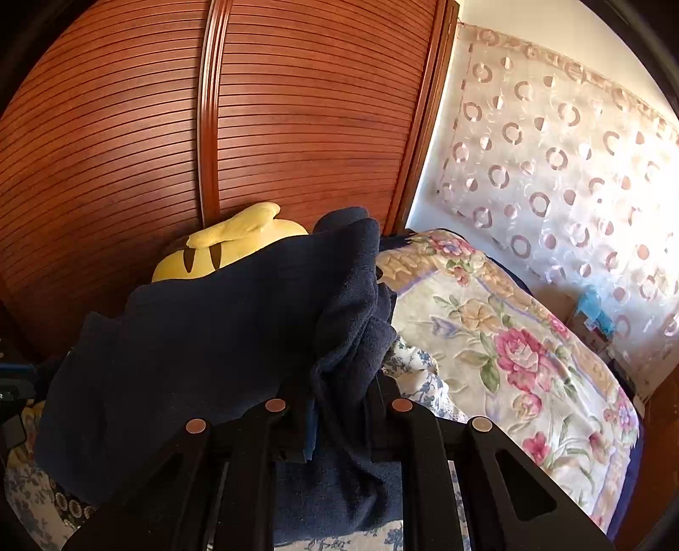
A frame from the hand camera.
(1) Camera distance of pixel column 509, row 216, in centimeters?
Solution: 134.5 centimeters or so.
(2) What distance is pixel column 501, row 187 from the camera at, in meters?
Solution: Looks like 1.321 meters.
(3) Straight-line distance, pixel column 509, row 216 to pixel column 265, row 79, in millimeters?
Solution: ~1527 millimeters
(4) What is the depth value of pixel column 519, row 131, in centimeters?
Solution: Its depth is about 107.0 centimeters.
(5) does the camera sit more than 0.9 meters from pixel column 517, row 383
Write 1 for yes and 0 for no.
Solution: 0
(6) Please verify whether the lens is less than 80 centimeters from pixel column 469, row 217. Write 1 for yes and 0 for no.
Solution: 0
